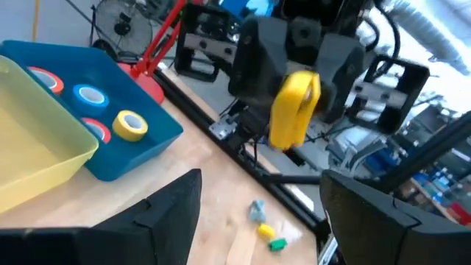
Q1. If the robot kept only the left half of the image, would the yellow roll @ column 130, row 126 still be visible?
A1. yes

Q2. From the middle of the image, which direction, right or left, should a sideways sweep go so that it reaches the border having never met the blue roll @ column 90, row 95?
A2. right

